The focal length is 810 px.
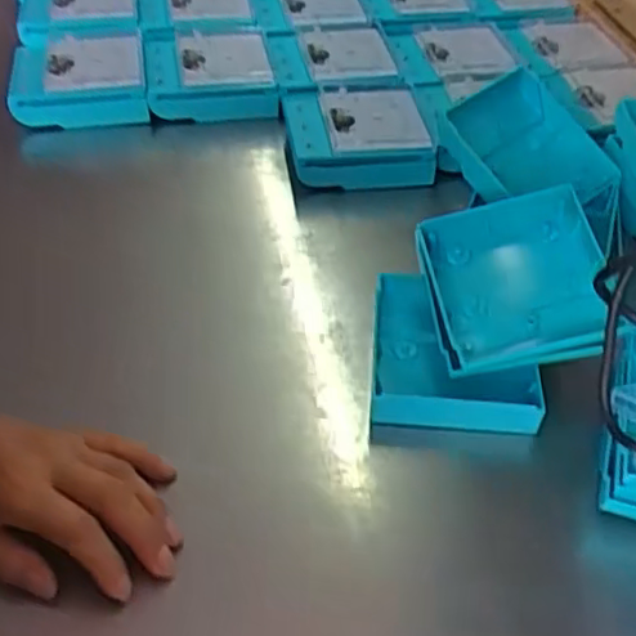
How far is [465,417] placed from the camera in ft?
1.55

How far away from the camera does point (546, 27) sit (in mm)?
817

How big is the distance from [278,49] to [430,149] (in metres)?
0.21

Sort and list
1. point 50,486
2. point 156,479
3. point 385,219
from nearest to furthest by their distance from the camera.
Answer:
point 50,486 → point 156,479 → point 385,219

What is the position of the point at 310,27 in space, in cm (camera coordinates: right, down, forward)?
(-0.6, -27.6, 77.8)

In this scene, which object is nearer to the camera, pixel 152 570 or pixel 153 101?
pixel 152 570

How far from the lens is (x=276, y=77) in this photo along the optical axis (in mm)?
732

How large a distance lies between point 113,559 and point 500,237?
0.31 meters

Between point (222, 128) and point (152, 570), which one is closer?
point (152, 570)

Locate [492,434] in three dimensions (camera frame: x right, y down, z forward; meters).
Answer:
(0.107, 0.071, 0.486)

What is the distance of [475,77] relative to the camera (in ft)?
2.35

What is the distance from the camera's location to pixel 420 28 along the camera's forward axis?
0.79m

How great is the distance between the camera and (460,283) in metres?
0.52

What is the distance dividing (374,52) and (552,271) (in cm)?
32.2

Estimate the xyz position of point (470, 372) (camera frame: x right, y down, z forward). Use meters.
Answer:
(0.092, 0.033, 0.480)

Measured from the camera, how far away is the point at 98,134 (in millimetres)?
688

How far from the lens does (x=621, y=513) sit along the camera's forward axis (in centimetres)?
43.1

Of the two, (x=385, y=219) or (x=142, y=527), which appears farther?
(x=385, y=219)

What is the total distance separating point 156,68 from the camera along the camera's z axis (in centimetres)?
72.3

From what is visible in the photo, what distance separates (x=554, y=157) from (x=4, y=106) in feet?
1.49

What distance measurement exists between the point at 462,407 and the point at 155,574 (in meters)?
0.20

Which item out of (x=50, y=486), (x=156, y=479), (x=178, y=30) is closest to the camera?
(x=50, y=486)

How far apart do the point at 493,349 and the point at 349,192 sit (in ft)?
0.73
